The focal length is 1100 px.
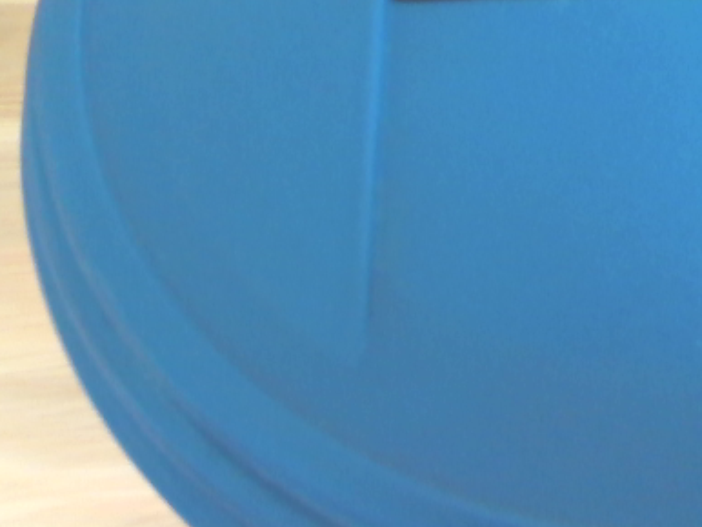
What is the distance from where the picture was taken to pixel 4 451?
1.185 feet

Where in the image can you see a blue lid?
(533, 246)

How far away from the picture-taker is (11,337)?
0.376 meters

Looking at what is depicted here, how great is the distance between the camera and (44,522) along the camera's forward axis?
35.6 centimetres

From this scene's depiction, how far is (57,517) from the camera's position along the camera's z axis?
357 millimetres

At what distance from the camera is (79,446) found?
1.203 ft

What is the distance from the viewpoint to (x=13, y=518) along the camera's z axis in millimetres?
355

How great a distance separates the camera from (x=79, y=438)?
36.8 cm

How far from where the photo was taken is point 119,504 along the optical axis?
36.2cm
